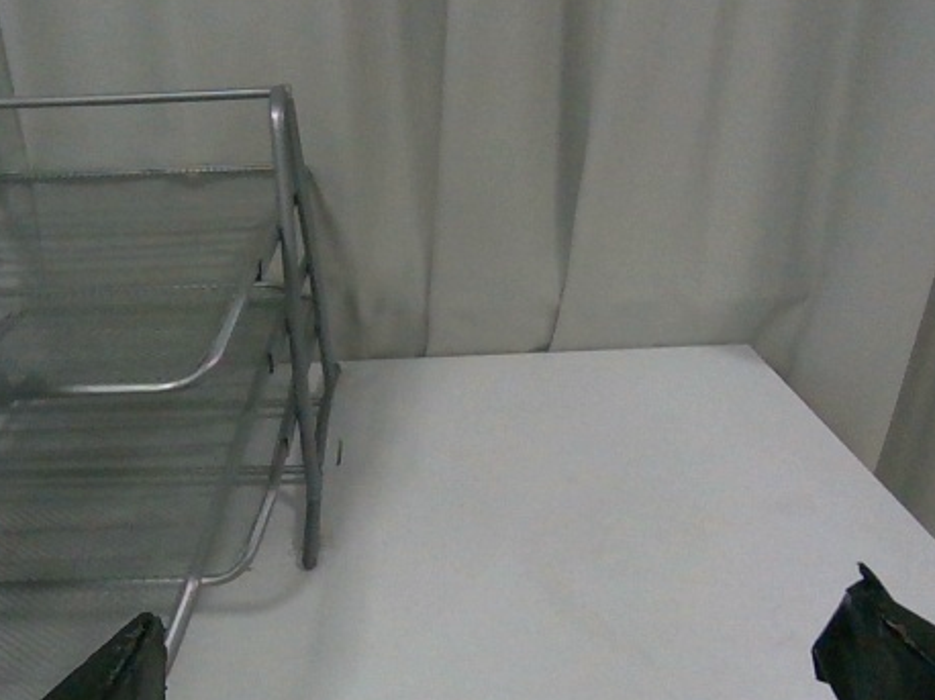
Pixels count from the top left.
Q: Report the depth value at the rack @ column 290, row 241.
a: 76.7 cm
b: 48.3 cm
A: b
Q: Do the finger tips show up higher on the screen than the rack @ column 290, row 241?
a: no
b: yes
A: a
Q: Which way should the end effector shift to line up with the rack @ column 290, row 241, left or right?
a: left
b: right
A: a
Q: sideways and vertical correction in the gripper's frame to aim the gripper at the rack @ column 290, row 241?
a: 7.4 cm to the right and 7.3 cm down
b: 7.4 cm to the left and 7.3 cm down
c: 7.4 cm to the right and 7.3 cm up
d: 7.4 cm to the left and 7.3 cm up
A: b
